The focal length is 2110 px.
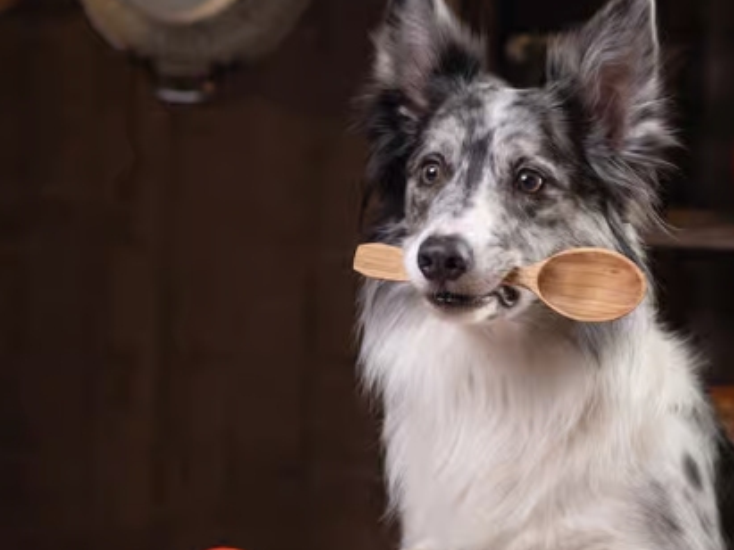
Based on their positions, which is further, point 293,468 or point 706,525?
point 293,468

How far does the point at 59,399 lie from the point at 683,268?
51.8 inches

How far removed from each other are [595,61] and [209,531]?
2099 mm

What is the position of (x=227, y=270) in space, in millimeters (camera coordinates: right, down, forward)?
(-283, -9, 4351)

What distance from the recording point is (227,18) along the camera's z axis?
13.6 feet

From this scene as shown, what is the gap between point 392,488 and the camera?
8.67ft

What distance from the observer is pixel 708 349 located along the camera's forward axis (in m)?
4.06

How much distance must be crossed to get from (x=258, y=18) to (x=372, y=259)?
72.9 inches

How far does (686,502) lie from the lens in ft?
8.08

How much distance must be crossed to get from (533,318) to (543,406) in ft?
0.35

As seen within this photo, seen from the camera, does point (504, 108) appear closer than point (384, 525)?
Yes

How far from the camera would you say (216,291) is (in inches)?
172

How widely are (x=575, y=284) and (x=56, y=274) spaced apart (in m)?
2.29

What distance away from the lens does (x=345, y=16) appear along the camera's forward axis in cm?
425

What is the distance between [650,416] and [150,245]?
2.01 m

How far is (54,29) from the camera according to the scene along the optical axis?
4.34 metres

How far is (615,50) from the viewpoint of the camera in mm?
2501

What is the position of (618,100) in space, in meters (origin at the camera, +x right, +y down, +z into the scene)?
(0.30, -0.21, 2.53)

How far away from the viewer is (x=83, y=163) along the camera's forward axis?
172 inches

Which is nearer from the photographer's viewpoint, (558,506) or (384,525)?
(558,506)

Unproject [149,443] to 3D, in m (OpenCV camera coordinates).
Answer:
(-0.45, 0.35, 4.39)
